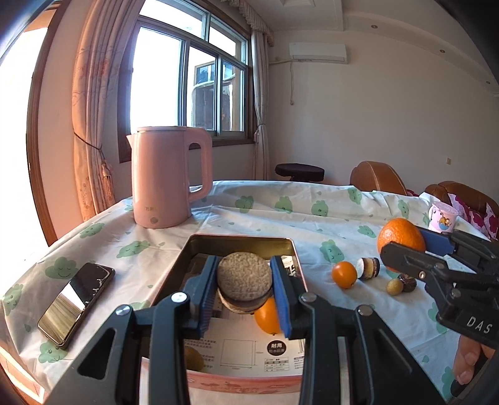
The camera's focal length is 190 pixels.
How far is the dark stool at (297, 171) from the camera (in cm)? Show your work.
Real span ≈ 57.6 cm
Edge pixels: (274, 170), (324, 174)
Span in pixels = √((324 − 274)² + (174 − 170)²) = 50 px
Depth = focal length × real span / span in pixels = 190 × 57.6 / 50 = 218.9 cm
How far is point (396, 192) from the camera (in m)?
1.047
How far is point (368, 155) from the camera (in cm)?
203.9
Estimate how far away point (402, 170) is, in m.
1.857
